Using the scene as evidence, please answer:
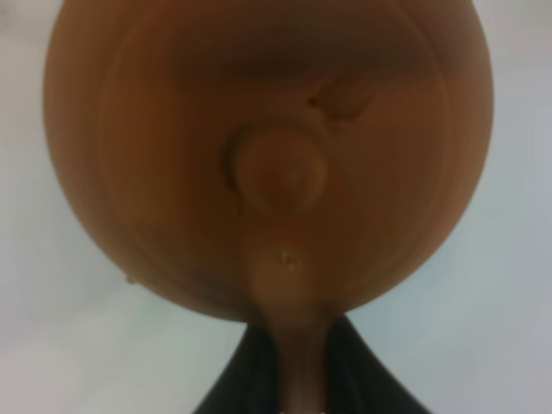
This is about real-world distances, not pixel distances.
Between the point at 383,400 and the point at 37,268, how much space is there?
0.556 ft

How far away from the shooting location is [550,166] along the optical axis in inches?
8.33

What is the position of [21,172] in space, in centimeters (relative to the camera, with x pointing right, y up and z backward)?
(-9.5, 1.4, -19.7)

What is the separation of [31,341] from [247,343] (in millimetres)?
149

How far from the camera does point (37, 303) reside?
213mm

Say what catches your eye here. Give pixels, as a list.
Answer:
- lid knob (280, 175)

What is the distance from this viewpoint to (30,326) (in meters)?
0.21

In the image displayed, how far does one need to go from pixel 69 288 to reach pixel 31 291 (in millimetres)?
15

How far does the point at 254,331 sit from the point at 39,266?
0.14 metres

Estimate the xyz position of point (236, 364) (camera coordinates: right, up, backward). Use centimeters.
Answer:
(-0.7, -2.8, -9.6)

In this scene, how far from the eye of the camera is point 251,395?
0.09 metres

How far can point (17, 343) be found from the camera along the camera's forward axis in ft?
0.70

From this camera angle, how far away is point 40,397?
226 millimetres

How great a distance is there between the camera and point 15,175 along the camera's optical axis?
196mm

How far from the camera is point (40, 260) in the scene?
210 mm
